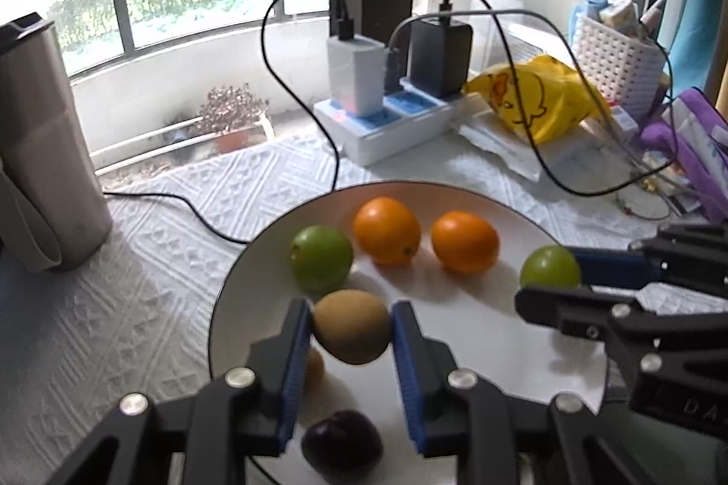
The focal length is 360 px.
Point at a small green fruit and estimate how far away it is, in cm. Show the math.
Pixel: (322, 253)
Edge pixels: (290, 258), (353, 258)
Span in the image = 353 - 290 = 63 px
True span ≈ 3.1 cm
Depth = focal length × true span / span in the image = 360 × 3.1 / 63 = 17.7 cm
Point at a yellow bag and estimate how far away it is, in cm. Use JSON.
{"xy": [555, 96], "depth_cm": 23.0}
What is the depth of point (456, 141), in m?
0.293
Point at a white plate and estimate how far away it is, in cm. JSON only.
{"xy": [465, 311], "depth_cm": 16.9}
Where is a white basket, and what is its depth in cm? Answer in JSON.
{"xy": [626, 67], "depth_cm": 25.5}
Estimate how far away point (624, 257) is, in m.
0.123
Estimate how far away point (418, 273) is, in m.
0.186
